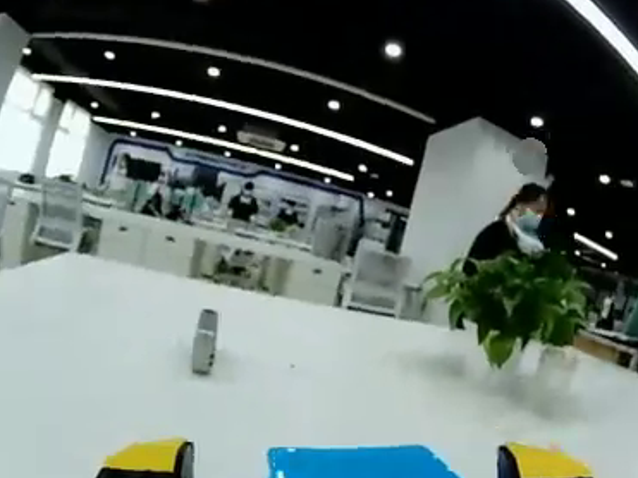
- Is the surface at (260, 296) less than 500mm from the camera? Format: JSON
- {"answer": false}
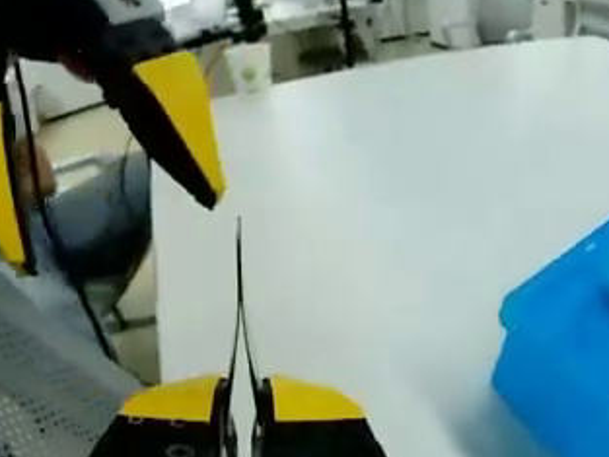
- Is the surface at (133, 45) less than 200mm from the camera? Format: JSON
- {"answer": true}
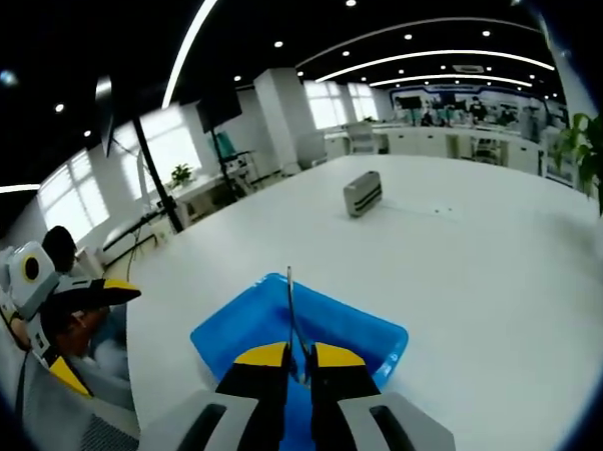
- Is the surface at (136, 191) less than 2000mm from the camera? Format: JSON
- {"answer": false}
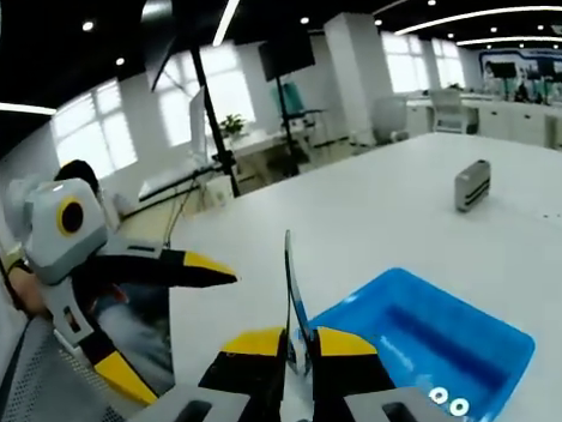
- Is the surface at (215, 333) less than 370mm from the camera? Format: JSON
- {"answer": true}
